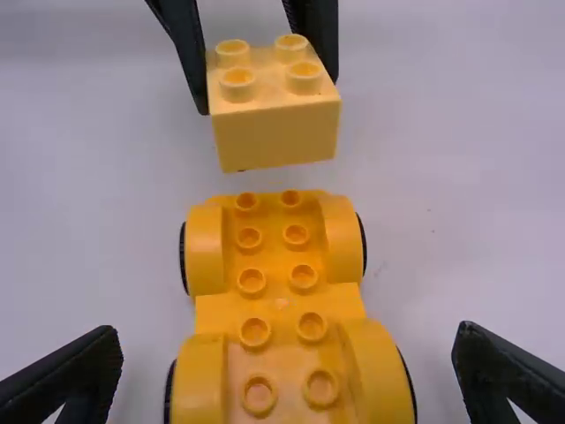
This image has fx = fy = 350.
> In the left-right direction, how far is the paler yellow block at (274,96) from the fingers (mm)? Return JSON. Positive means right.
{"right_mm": -3}
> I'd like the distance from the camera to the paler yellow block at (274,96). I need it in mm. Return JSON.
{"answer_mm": 86}
